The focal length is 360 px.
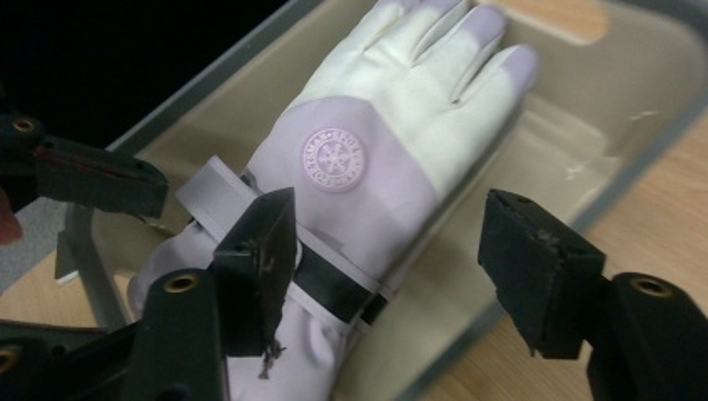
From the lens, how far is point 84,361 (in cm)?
6.2

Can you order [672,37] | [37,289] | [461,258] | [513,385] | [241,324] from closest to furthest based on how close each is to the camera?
[241,324], [672,37], [513,385], [461,258], [37,289]

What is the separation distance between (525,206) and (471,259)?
123 mm

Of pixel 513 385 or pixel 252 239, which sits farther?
pixel 513 385

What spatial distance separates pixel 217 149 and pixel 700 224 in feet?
0.899

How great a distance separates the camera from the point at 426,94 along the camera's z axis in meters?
0.173

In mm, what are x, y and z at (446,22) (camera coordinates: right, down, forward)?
(50, -96, 196)

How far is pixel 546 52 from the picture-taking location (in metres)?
0.207

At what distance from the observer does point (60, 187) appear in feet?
0.410

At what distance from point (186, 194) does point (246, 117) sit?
8.6 cm

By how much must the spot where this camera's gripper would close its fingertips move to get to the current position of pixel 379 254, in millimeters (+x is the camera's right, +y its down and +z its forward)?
(2, 17, 41)

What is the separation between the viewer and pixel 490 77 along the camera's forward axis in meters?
0.177

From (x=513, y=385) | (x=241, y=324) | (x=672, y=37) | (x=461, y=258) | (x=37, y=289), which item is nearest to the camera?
(x=241, y=324)

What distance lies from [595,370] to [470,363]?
130 mm

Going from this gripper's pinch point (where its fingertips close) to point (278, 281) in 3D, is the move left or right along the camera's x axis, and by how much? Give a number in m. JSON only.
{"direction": "left", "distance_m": 0.026}

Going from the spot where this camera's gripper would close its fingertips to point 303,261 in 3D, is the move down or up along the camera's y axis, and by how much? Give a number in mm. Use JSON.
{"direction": "down", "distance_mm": 19}

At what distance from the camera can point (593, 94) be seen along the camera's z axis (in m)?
0.204

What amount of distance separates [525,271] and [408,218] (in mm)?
79

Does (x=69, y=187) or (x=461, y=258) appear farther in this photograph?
(x=461, y=258)

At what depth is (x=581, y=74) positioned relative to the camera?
201 mm

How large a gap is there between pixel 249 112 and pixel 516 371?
0.212m

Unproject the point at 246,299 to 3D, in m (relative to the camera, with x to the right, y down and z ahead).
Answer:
(-0.021, 0.019, 0.070)

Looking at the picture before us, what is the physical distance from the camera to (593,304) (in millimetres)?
70

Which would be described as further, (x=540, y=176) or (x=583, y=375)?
(x=540, y=176)

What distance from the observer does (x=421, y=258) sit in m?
0.213

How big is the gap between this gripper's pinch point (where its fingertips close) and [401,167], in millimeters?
59

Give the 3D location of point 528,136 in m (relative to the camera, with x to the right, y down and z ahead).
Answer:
(0.111, -0.041, 0.230)
